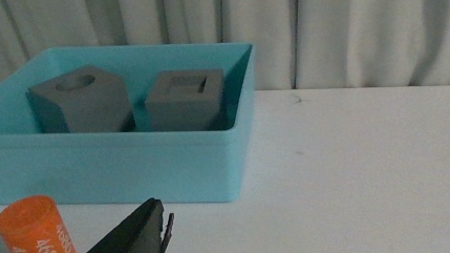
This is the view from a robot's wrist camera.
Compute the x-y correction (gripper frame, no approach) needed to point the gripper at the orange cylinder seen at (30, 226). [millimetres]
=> 216 millimetres to the left, 186 millimetres down
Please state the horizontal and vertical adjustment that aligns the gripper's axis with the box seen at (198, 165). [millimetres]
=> 96 millimetres to the left, 203 millimetres down
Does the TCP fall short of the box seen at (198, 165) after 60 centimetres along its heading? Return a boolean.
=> false
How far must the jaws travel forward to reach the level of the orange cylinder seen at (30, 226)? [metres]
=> ~0.17 metres
